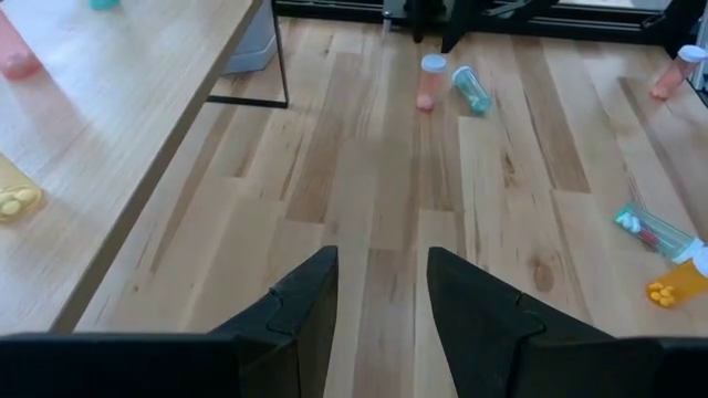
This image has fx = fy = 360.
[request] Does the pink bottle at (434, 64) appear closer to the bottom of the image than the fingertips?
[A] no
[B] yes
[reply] [A]
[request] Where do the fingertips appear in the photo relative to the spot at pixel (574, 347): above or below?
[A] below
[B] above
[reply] [B]
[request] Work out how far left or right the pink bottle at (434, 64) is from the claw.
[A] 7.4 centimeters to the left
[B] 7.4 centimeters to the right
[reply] [B]
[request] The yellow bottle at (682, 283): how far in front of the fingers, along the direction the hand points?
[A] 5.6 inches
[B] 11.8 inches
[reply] [A]
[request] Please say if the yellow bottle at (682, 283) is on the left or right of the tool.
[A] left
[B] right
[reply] [B]
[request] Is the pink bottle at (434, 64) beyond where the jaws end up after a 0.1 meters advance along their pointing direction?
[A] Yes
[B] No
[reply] [A]
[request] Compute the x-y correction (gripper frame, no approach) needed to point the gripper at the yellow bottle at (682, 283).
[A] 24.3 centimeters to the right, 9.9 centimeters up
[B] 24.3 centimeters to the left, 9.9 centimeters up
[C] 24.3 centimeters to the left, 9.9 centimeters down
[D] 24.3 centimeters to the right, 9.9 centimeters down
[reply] [D]
